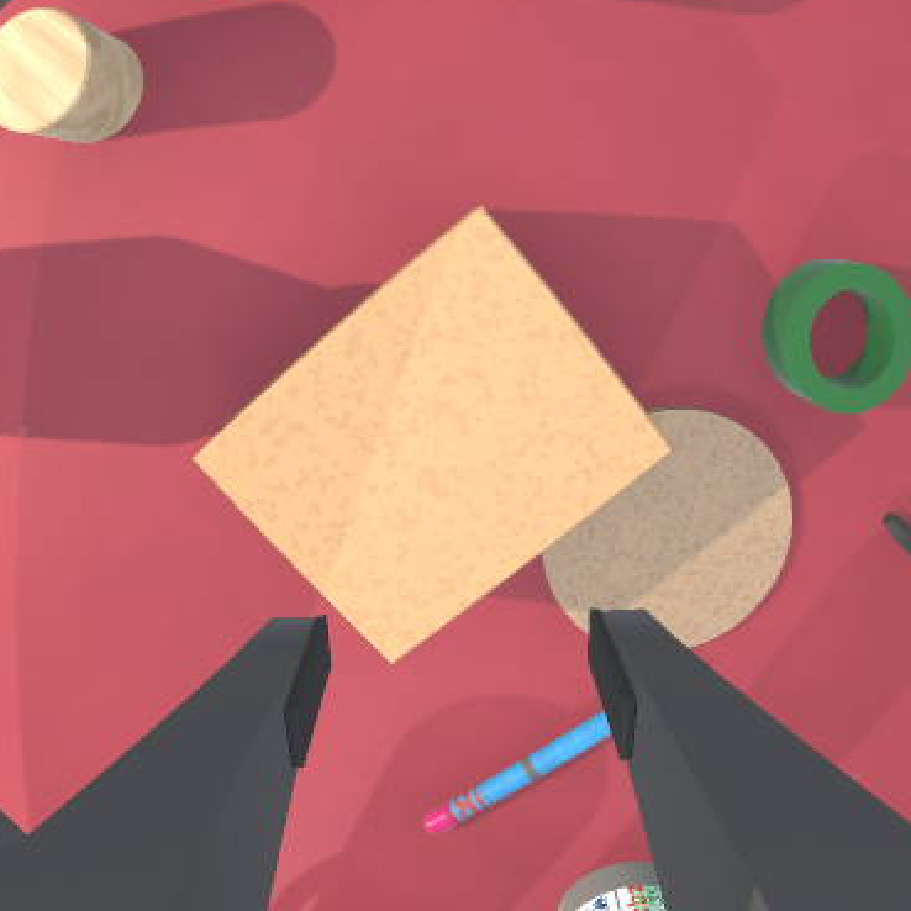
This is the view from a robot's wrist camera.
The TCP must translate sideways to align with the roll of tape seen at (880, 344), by 14.0 cm right.
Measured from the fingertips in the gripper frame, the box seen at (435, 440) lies 0.5 cm left, 1.3 cm up and 8.5 cm forward.
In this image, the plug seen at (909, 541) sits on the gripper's right.
